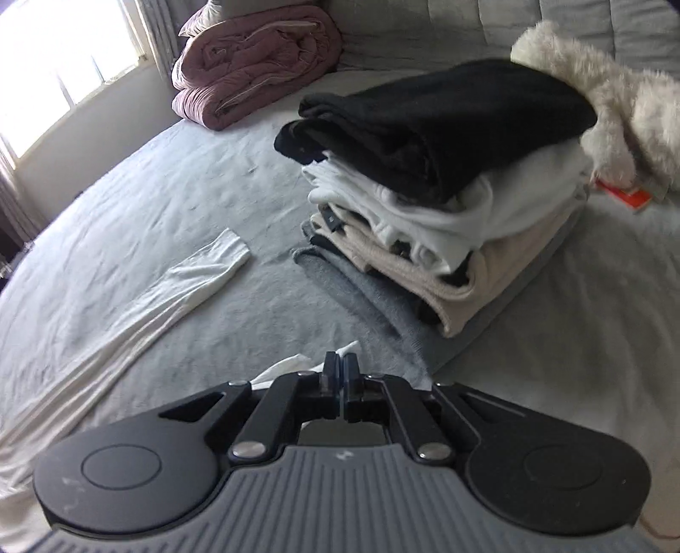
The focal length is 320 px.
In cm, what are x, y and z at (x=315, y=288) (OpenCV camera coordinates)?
(-2.3, 0.5, 27.1)

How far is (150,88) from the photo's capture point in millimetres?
1684

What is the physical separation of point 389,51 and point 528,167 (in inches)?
29.47

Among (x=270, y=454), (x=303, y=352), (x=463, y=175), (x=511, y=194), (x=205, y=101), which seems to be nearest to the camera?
(x=270, y=454)

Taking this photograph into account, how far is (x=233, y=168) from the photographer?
512 millimetres

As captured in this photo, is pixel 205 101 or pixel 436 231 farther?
pixel 205 101

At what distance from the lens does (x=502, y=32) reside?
0.409 m

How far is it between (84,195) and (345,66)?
1200mm

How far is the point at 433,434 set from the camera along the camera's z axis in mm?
61

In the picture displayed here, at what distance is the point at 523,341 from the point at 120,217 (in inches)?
30.19

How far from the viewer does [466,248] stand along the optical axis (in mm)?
153

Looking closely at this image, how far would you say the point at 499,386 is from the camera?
17.4 centimetres

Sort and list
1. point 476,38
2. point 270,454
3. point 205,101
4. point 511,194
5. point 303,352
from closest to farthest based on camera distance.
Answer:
point 270,454
point 511,194
point 303,352
point 476,38
point 205,101

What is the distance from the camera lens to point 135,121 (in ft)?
5.762

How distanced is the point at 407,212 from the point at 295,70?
0.888 metres

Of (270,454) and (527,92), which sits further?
(527,92)

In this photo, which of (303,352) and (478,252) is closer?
(478,252)

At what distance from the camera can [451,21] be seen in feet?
1.572

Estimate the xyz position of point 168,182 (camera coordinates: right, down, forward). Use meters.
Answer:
(-0.384, -0.222, 0.602)

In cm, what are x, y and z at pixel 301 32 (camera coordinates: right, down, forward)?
(-12.2, -75.6, 72.9)

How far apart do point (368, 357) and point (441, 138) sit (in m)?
0.152

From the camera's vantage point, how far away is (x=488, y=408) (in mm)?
73

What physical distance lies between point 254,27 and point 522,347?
3.307 ft
